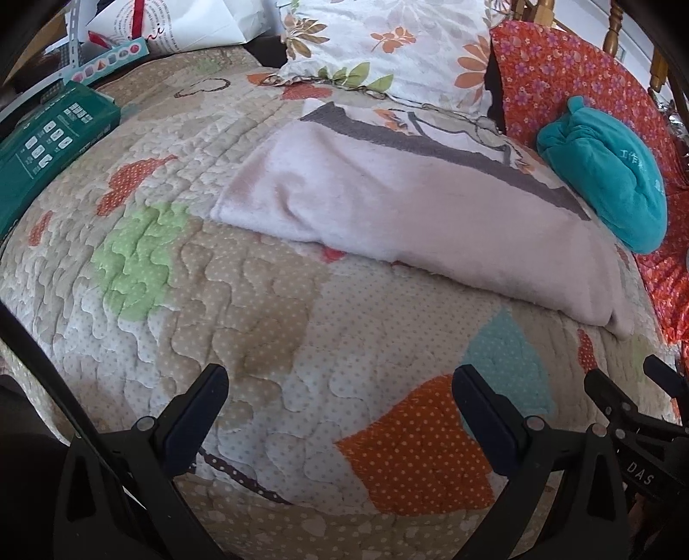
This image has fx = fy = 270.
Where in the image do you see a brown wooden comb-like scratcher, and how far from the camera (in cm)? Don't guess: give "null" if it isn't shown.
null
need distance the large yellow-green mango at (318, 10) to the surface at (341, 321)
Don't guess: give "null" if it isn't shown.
null
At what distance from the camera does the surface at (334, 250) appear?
Estimated at 17 centimetres.
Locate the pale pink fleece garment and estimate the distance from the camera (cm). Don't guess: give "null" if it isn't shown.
(413, 215), 17 centimetres
